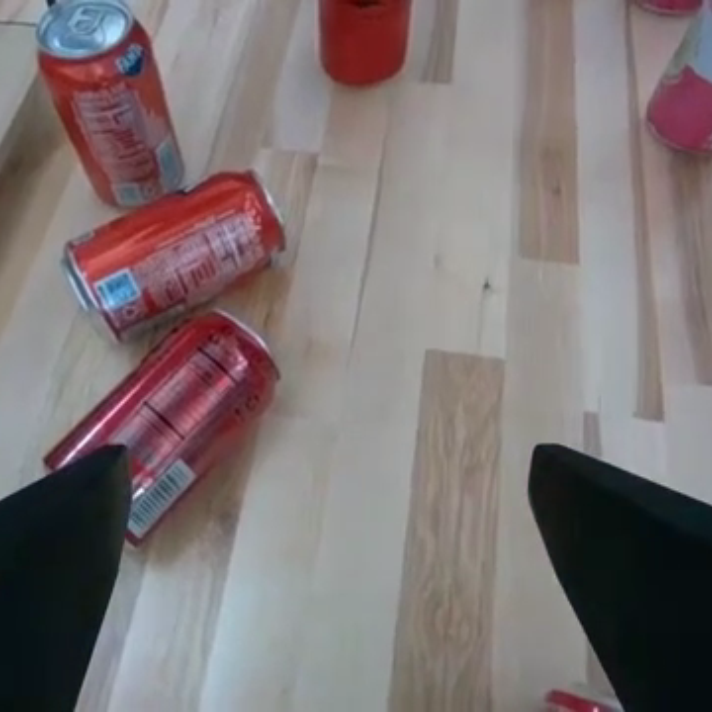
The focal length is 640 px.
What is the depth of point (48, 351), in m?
0.384
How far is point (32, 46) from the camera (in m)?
0.446
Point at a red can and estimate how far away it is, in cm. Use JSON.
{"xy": [349, 40], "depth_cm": 44.6}
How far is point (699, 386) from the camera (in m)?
0.361
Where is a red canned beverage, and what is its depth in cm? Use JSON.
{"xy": [151, 266], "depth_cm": 34.2}
